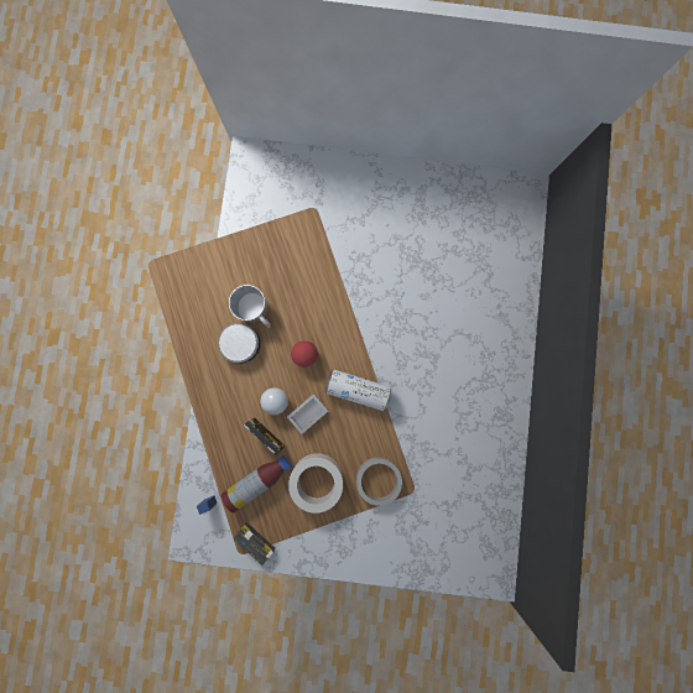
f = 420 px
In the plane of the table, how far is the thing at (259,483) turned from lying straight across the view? 35 deg
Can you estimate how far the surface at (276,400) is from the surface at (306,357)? 10.7 centimetres
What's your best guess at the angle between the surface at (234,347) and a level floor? 0 deg
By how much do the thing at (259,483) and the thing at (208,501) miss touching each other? 2.4 centimetres
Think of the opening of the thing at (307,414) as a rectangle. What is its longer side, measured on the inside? 6.2 centimetres
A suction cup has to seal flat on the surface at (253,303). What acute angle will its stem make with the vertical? 0 deg
